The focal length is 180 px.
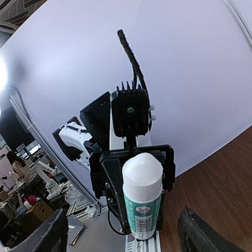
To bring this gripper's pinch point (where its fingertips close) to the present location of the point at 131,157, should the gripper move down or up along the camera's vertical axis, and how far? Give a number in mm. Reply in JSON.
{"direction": "up", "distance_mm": 19}

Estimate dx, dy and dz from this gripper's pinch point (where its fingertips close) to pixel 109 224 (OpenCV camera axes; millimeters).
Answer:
(-62, 347, 561)

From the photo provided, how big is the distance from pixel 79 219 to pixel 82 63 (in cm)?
76.7

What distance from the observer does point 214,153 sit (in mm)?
664

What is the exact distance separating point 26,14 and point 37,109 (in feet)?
6.662

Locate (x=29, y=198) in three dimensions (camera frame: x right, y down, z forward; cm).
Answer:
(-167.3, 127.0, 260.1)

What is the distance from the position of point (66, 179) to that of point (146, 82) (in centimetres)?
105.6

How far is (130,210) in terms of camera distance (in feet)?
0.327

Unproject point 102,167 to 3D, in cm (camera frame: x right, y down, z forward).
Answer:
(-2.5, 4.4, 18.5)

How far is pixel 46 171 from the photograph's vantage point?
131.9 centimetres

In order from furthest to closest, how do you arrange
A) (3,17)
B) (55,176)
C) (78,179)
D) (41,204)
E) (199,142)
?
(41,204)
(3,17)
(55,176)
(78,179)
(199,142)

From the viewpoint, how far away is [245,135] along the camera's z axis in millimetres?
615

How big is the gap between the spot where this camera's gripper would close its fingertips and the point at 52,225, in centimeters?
4.0

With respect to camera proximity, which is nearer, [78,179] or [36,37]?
[36,37]

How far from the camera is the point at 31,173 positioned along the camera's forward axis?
114.12 inches

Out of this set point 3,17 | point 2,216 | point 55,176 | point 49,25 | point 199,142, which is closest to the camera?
point 49,25

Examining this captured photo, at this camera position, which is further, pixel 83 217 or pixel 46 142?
pixel 83 217

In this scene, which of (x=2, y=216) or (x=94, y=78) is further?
(x=2, y=216)

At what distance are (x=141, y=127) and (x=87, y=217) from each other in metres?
0.816

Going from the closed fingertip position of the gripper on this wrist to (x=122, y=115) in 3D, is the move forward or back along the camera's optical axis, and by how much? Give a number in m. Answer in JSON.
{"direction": "forward", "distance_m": 0.078}

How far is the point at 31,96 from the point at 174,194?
70.7 centimetres

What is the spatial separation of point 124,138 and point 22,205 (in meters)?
3.329

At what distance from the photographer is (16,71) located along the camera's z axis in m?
0.657

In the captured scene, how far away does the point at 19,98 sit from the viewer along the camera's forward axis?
688mm

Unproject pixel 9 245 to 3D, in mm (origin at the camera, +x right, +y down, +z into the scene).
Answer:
(-1805, 1886, 1930)

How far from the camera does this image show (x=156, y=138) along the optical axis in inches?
28.60

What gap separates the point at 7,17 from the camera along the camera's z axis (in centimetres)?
163.0
